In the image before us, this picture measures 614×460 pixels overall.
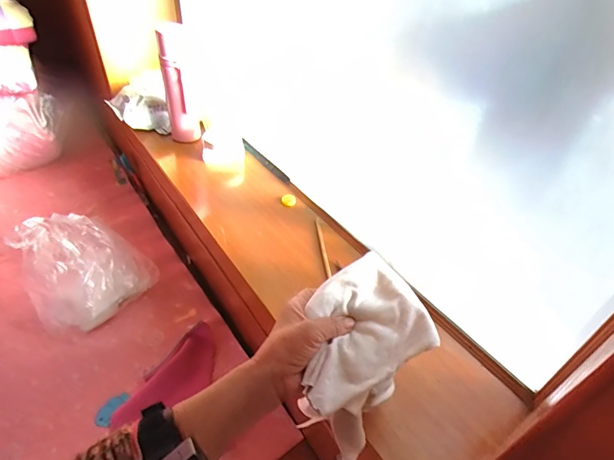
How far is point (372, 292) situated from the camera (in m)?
0.431

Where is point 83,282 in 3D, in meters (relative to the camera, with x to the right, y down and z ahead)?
(-0.442, 0.104, 0.751)

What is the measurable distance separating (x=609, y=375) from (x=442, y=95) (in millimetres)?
1461

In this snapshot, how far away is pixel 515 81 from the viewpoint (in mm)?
1446

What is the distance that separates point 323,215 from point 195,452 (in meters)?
0.515

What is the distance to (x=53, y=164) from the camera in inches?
49.29

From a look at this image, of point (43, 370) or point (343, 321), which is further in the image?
point (43, 370)

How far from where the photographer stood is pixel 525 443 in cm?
24.1

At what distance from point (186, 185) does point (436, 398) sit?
77.3cm

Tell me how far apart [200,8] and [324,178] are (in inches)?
22.54

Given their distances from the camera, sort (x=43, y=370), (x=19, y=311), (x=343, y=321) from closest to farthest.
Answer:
(x=343, y=321)
(x=43, y=370)
(x=19, y=311)

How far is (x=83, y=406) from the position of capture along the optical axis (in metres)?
0.709

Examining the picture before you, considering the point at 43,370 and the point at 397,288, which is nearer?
the point at 397,288

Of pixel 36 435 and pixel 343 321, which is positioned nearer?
pixel 343 321

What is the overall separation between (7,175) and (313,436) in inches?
48.27

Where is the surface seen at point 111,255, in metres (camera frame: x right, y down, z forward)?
(-0.424, 0.056, 0.825)

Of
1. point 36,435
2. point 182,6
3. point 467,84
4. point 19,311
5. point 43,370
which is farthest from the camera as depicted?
point 467,84

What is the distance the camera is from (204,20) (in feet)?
3.475

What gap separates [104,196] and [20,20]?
1.679ft

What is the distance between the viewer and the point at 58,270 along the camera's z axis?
739 mm

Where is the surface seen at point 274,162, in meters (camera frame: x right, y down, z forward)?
(-0.086, -0.179, 1.004)

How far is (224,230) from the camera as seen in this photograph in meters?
0.710

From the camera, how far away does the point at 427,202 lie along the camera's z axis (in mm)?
1259
